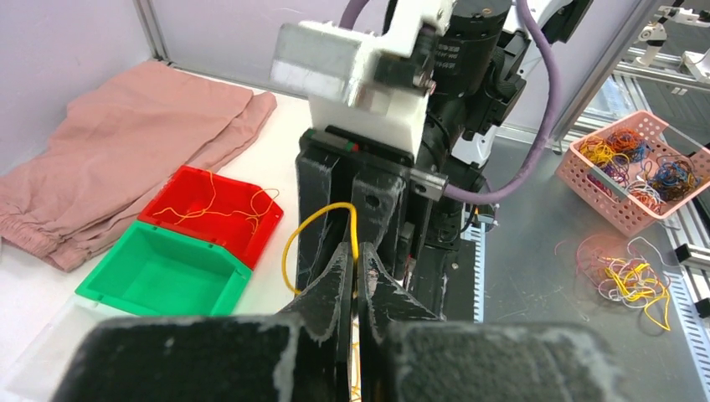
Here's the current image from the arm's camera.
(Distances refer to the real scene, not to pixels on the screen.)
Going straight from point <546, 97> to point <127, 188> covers 86.1 centimeters.
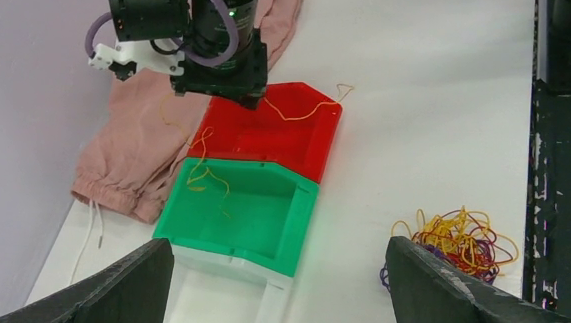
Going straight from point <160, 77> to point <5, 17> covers 25.1 centimeters.
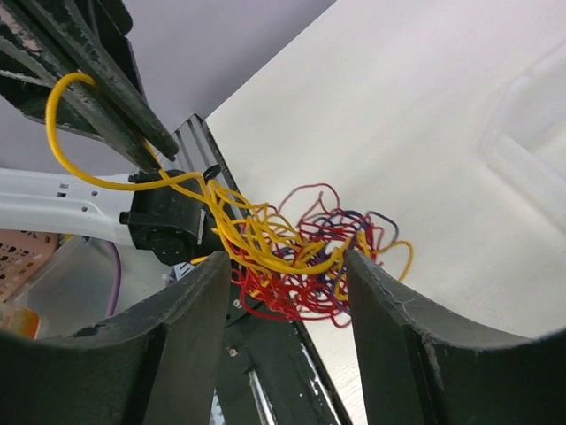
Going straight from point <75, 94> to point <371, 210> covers 34.3 centimeters.
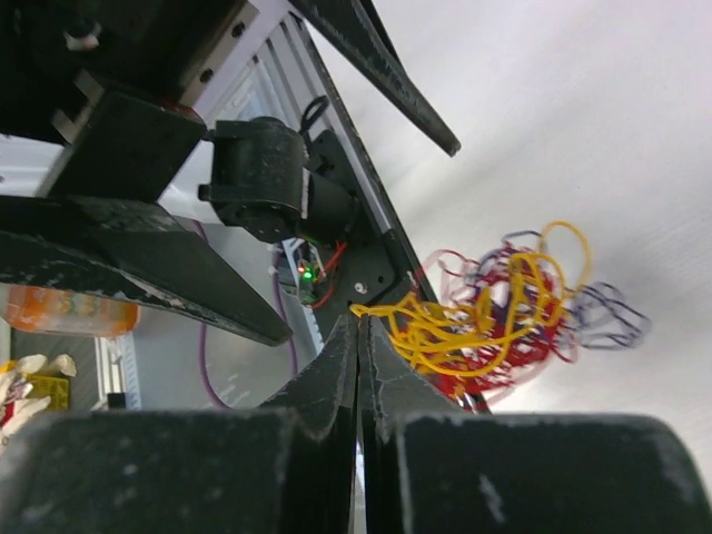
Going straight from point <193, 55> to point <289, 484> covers 15.5 centimeters.
